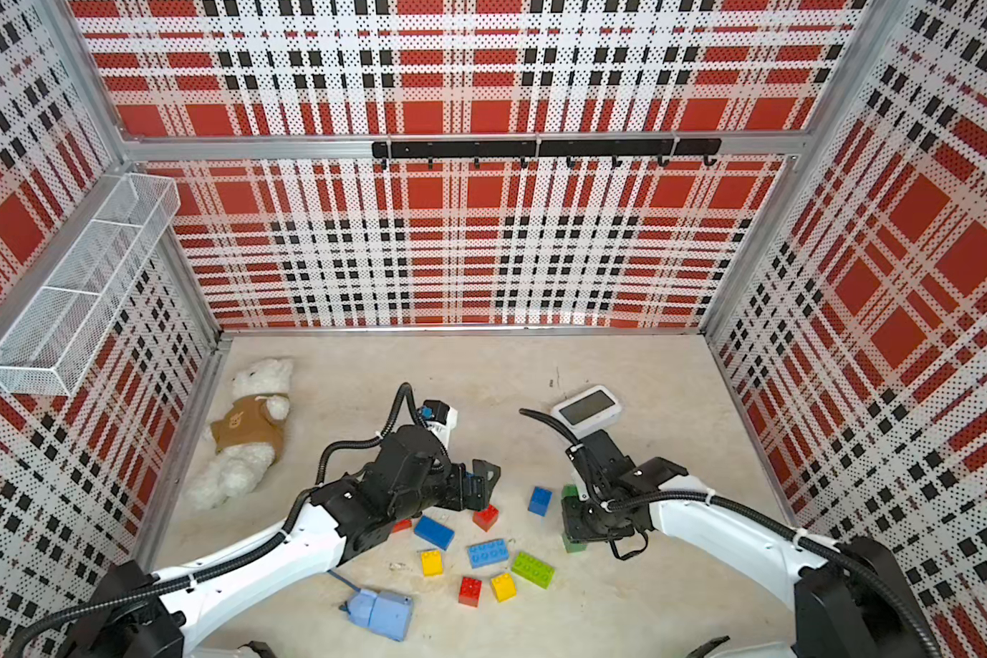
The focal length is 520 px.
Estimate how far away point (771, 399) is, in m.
1.061
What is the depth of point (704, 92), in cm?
86.5
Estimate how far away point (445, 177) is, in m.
0.986
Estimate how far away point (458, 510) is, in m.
0.701
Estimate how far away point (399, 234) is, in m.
1.091
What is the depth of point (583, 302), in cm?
125.1
